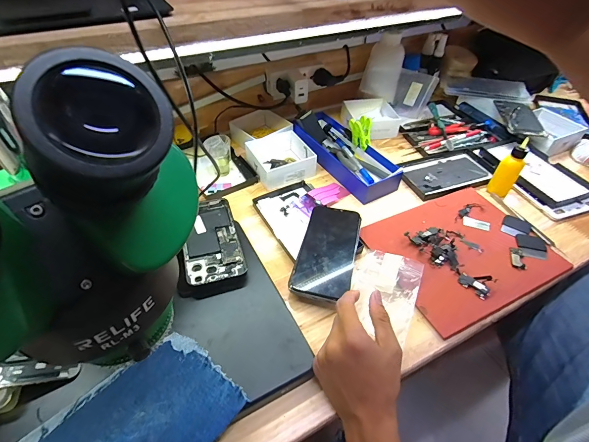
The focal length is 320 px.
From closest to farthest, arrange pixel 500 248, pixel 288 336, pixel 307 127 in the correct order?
pixel 288 336, pixel 500 248, pixel 307 127

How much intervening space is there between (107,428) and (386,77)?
750mm

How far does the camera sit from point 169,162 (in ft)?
0.496

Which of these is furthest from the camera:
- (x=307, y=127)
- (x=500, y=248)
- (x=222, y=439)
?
(x=307, y=127)

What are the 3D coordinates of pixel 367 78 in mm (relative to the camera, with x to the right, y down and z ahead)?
(165, -322, 723)

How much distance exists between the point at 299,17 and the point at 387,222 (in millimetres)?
317

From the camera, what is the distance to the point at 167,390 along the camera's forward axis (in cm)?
32.7

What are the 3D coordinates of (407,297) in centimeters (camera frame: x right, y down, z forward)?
(14.9, 10.1, 42.1)

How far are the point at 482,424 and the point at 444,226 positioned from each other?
680 millimetres

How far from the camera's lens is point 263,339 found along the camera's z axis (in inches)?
14.53

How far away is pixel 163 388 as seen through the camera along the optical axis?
0.328 m

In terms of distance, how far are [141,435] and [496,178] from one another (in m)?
0.617

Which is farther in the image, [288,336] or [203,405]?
[288,336]

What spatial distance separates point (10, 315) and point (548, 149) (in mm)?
794

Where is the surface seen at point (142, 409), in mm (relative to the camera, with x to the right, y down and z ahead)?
(-149, 184, 314)

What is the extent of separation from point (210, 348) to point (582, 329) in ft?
1.806

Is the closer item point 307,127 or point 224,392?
point 224,392

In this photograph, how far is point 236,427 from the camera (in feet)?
1.078

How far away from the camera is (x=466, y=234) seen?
49.7 centimetres

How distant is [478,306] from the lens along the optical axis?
41.0 centimetres

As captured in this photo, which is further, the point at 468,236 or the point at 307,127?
the point at 307,127

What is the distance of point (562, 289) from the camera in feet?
1.719

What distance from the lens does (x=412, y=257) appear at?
0.463 meters
